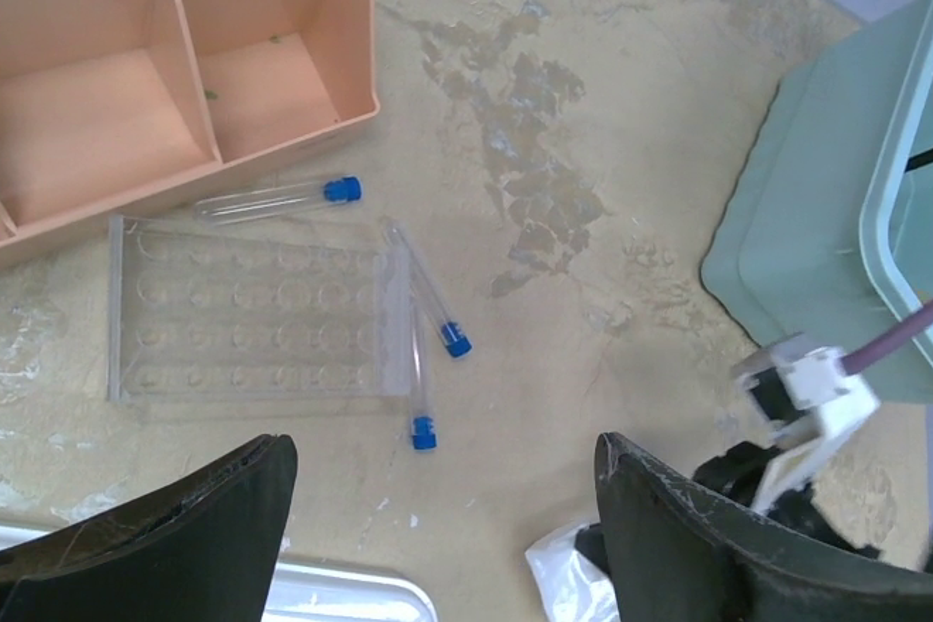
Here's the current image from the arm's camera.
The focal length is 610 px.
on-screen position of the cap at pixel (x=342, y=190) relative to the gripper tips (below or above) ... above
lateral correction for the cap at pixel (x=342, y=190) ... 60 mm to the left
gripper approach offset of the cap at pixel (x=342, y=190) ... 191 mm
